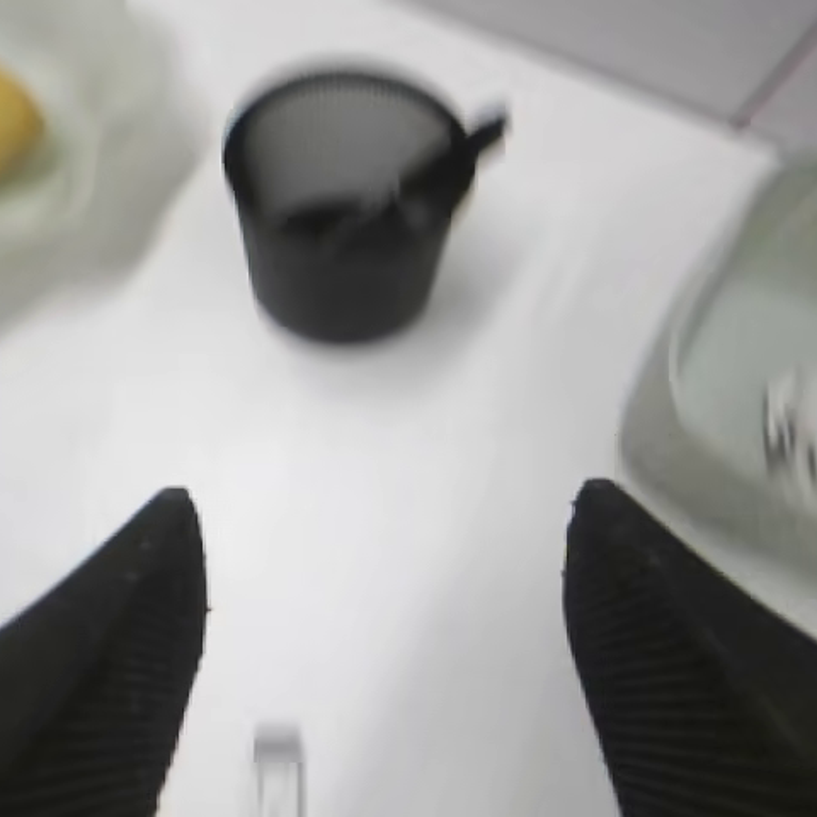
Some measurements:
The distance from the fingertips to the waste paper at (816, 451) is 0.267 meters.
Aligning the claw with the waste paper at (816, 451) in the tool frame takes 0.170 meters right and 0.090 meters down.
